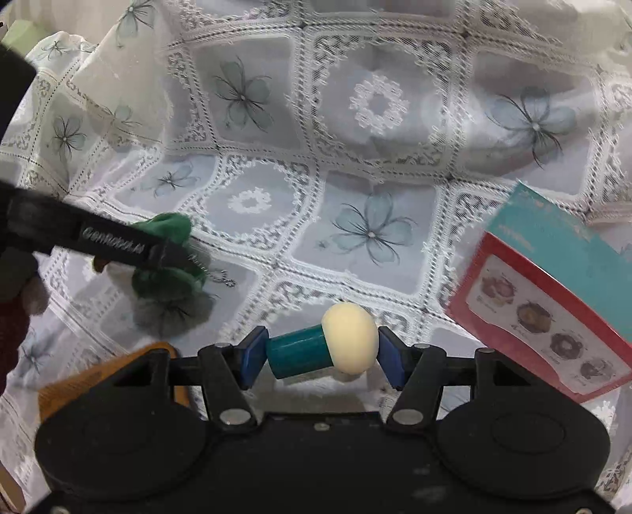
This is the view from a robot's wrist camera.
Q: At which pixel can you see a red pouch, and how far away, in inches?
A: Red pouch not found
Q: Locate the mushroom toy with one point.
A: <324, 346>
